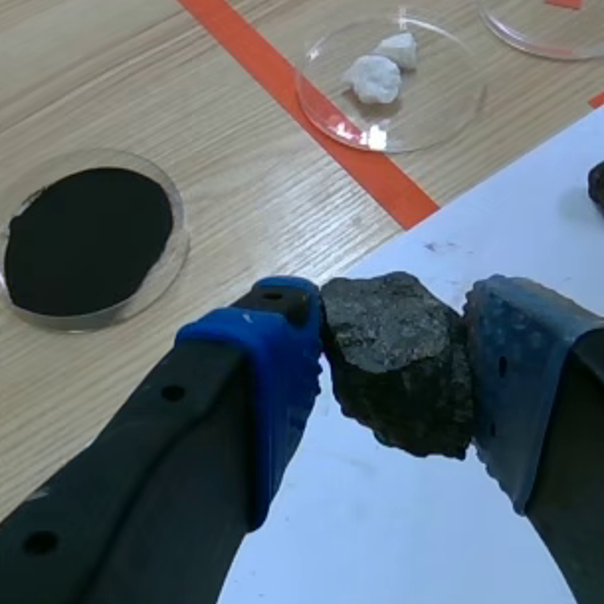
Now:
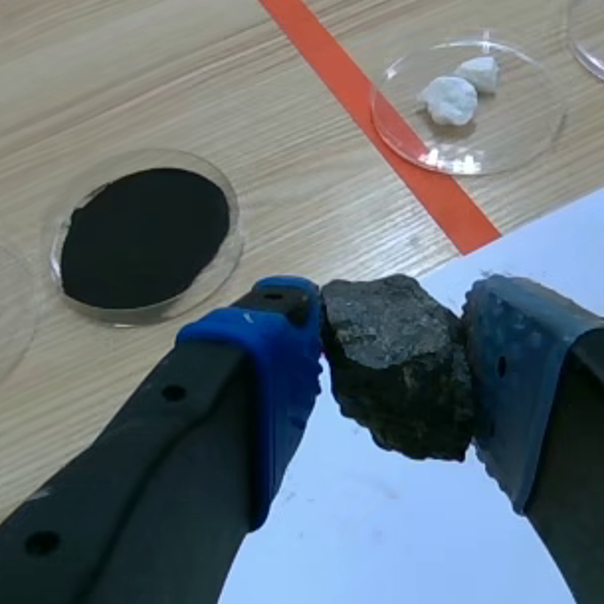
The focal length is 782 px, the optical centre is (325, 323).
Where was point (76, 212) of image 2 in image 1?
[13, 221]
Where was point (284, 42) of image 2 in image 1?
[201, 32]
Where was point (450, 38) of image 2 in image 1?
[366, 17]
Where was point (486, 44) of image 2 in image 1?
[402, 20]
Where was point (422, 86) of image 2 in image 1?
[345, 67]
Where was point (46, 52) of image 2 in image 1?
out of view
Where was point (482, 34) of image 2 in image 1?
[397, 11]
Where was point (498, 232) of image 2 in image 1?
[435, 205]
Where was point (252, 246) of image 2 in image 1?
[199, 241]
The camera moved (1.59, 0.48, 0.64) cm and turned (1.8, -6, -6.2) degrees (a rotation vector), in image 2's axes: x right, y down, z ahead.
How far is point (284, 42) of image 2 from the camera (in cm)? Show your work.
In image 1: (201, 32)
Lens distortion: small
Without the rotation = (201, 32) rotated by (-1.8, 6, 6.2) degrees = (315, 55)
Disparity in x = 315 − 284 = 31 px
Pixels from centre = 315 − 325 = -10 px
Depth = (focal length × move right − pixels from centre × move ahead) ÷ disparity = (782 × 1.59 − (-10) × 0.64) ÷ 31 = (1243.38 − (-6.4)) ÷ 31 = 1249.78 ÷ 31 = 40.3 cm
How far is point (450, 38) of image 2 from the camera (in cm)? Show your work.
In image 1: (366, 17)
Lens distortion: small
Without the rotation = (366, 17) rotated by (-1.8, 6, 6.2) degrees = (479, 52)
Disparity in x = 479 − 450 = 29 px
Pixels from centre = 479 − 325 = 154 px
Depth = (focal length × move right − pixels from centre × move ahead) ÷ disparity = (782 × 1.59 − 154 × 0.64) ÷ 29 = (1243.38 − 98.56) ÷ 29 = 1144.82 ÷ 29 = 39.5 cm
